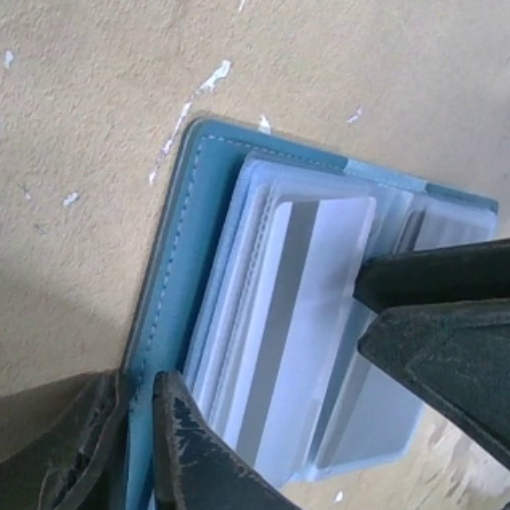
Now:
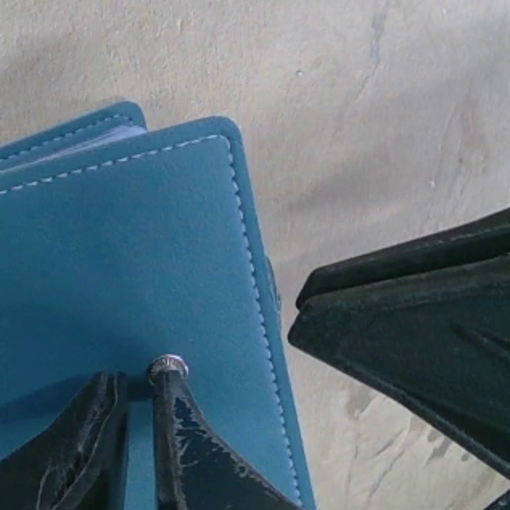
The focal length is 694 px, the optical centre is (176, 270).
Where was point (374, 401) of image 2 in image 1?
[441, 438]
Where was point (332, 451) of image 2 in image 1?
[411, 472]
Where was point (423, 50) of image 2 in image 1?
out of view
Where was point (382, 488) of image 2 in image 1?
out of view
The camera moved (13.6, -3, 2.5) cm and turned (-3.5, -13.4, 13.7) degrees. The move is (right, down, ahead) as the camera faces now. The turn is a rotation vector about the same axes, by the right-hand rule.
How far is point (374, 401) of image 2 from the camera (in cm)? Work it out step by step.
Same point in image 1: (441, 438)
Lens distortion: small
Without the rotation = (441, 438) rotated by (3.5, 13.4, -13.7) degrees = (677, 317)
Shift in x = 677 - 374 = 303 px
Pixels from centre = 677 - 176 = 501 px
Depth = (focal length * move right - pixels from centre * move ahead) / shift = (694 * 13.6 - 501 * 2.5) / 303 = (9438.4 - 1252.5) / 303 = 8185.9 / 303 = 27.0 cm
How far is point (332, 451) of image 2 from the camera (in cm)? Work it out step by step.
Same point in image 1: (411, 472)
Lens distortion: small
Without the rotation = (411, 472) rotated by (3.5, 13.4, -13.7) degrees = (648, 361)
Shift in x = 648 - 332 = 316 px
Pixels from centre = 648 - 176 = 472 px
Depth = (focal length * move right - pixels from centre * move ahead) / shift = (694 * 13.6 - 472 * 2.5) / 316 = (9438.4 - 1180) / 316 = 8258.4 / 316 = 26.1 cm
